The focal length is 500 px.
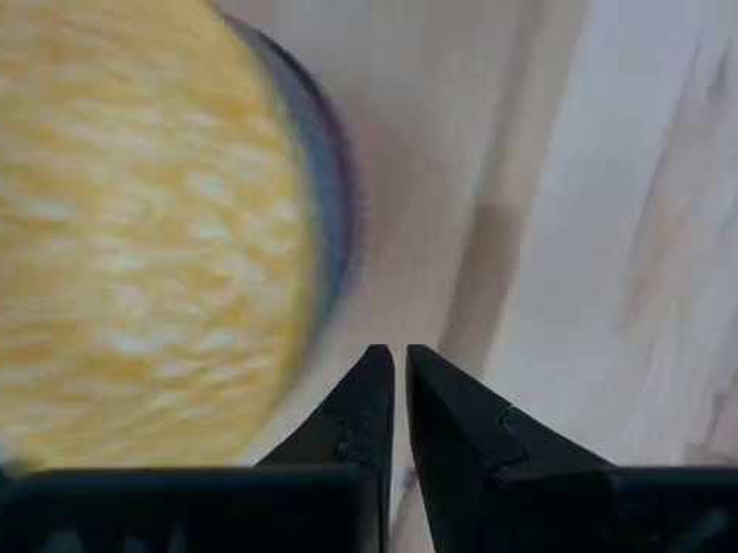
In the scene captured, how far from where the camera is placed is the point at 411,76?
0.187 meters

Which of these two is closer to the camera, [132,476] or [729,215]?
[132,476]

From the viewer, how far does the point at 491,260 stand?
233mm

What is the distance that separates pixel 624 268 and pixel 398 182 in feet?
0.350

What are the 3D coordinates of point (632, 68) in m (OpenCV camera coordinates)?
(0.107, -0.085, 0.205)

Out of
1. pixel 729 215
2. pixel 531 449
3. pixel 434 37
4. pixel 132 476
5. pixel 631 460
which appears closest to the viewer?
pixel 132 476

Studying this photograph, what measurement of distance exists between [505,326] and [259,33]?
0.167 metres

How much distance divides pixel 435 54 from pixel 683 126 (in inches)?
4.18

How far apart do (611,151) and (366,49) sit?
4.34 inches

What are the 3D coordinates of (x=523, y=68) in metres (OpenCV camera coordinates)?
(0.066, -0.090, 0.216)

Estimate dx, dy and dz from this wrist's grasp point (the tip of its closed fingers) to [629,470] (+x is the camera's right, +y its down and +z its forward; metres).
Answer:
(0.012, -0.006, -0.073)

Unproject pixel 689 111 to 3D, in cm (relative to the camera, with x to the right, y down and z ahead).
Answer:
(12.8, -6.6, 20.2)

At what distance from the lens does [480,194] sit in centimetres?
23.0

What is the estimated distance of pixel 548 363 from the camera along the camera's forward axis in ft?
0.764

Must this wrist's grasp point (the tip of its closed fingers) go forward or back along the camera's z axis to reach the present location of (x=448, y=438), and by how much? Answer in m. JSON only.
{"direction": "back", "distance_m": 0.037}

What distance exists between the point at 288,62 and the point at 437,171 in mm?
75

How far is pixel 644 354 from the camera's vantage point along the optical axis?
8.69 inches

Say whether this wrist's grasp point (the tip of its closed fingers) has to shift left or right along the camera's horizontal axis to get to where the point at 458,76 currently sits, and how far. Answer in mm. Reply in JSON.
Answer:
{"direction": "right", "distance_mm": 26}

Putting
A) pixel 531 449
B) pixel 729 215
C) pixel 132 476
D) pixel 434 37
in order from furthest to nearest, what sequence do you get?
pixel 729 215, pixel 434 37, pixel 531 449, pixel 132 476

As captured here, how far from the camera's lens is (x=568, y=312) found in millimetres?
227

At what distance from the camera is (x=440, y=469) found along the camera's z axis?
0.077 metres

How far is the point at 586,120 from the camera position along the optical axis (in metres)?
0.213

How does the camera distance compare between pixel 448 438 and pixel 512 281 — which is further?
pixel 512 281

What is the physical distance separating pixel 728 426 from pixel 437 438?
202 millimetres

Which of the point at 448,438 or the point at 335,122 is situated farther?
the point at 335,122

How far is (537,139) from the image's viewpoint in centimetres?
21.9

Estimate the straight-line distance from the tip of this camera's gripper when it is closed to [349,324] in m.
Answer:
0.101
